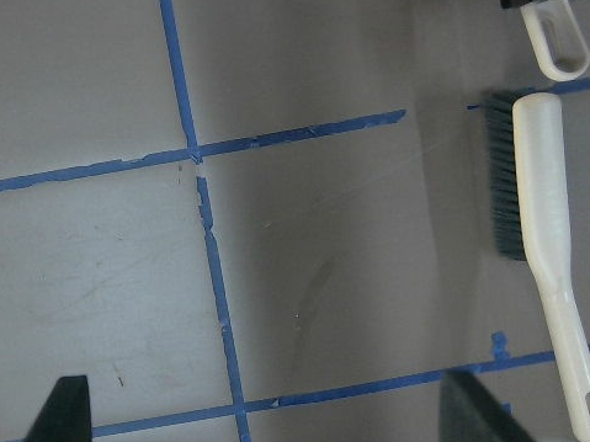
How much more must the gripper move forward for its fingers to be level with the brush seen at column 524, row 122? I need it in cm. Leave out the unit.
29.5

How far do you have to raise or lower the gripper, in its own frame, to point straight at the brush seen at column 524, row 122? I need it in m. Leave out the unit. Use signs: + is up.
0.074

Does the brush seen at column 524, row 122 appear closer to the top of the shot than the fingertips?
yes

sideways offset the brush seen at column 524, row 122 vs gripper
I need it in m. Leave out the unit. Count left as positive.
-0.229

